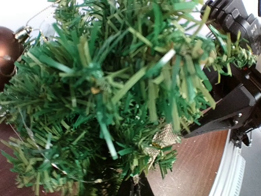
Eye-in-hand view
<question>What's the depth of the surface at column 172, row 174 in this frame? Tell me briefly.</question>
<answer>27.8 cm from the camera.</answer>
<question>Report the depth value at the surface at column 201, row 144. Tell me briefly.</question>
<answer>Depth: 35.8 cm.</answer>
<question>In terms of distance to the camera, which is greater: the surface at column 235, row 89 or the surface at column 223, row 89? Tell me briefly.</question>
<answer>The surface at column 223, row 89, by depth.</answer>
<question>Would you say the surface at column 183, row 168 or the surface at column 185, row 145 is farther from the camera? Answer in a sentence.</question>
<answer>It would be the surface at column 185, row 145.</answer>
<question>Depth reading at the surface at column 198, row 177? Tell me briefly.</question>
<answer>Roughly 28.9 cm from the viewpoint.</answer>
